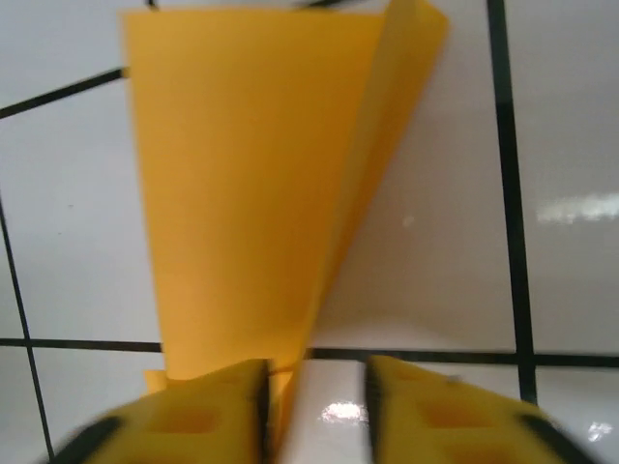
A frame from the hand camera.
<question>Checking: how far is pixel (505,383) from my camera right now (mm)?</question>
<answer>Approximately 99 mm</answer>
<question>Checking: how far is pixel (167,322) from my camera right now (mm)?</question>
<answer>Approximately 134 mm</answer>
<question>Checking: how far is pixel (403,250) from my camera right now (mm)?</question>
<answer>Approximately 105 mm</answer>
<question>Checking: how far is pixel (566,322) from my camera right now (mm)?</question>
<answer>Approximately 92 mm</answer>
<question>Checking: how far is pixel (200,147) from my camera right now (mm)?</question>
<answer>Approximately 120 mm</answer>
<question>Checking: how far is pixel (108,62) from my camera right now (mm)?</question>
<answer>Approximately 134 mm</answer>
